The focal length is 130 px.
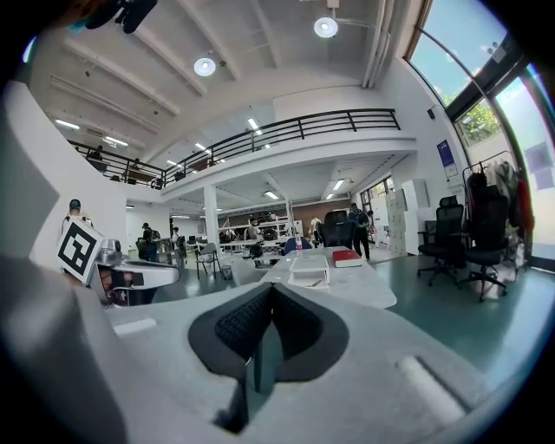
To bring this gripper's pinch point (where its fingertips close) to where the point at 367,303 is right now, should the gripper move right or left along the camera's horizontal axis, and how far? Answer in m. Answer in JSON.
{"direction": "right", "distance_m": 0.341}

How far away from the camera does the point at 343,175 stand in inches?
165.81

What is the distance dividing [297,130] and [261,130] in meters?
0.995

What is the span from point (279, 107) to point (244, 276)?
4.169 meters

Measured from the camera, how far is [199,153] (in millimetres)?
3657

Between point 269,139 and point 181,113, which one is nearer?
point 269,139

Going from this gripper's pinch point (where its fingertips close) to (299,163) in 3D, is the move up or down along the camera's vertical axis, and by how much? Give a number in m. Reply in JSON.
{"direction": "up", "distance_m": 1.278}

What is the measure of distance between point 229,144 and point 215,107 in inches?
75.74

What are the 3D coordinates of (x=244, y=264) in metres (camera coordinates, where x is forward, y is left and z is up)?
(1.103, 0.270, -0.390)

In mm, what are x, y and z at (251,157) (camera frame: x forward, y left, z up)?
(2830, 549, 1431)

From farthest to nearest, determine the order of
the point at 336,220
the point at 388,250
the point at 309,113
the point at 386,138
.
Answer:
1. the point at 388,250
2. the point at 309,113
3. the point at 386,138
4. the point at 336,220

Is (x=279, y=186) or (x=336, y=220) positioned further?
(x=279, y=186)

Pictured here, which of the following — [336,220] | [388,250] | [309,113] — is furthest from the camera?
[388,250]

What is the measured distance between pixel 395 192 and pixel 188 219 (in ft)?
24.718

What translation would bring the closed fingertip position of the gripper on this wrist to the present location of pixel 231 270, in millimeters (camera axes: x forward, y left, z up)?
(799, 309, -325)

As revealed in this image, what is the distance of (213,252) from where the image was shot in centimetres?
287.3

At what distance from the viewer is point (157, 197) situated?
3.846 metres

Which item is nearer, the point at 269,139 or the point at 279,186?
the point at 269,139

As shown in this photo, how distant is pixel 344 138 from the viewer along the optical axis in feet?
7.553

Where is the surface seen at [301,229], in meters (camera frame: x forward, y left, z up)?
(6.052, -1.230, -0.455)

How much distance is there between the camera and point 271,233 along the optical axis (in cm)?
296.5

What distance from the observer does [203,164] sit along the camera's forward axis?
12.313 feet

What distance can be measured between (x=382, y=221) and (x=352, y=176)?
2.007m

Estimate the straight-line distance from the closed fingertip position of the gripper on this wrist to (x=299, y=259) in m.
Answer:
0.753

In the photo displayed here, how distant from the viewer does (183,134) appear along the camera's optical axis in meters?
3.836

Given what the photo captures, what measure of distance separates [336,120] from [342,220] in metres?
2.723

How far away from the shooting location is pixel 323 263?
69.0cm
